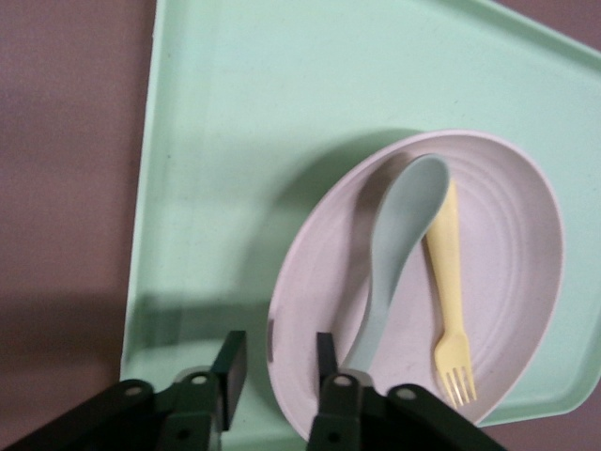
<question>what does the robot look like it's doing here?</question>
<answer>It seems to be handling tableware on a tray, possibly gripping or placing the plate.</answer>
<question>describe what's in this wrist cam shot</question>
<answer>A pink plate holding a grey-blue spoon and a yellow fork sits on a light green tray on a brownish surface, with black gripper jaws at the bottom edge.</answer>
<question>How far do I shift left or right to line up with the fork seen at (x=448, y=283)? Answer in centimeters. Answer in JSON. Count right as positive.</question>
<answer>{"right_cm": 10}</answer>
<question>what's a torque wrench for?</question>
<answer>It tightens a bolt or nut to a set torque.</answer>
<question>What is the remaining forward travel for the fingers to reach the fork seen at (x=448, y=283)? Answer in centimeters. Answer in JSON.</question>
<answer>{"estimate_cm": 6}</answer>
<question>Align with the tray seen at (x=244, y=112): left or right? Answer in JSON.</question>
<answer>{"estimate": "left"}</answer>
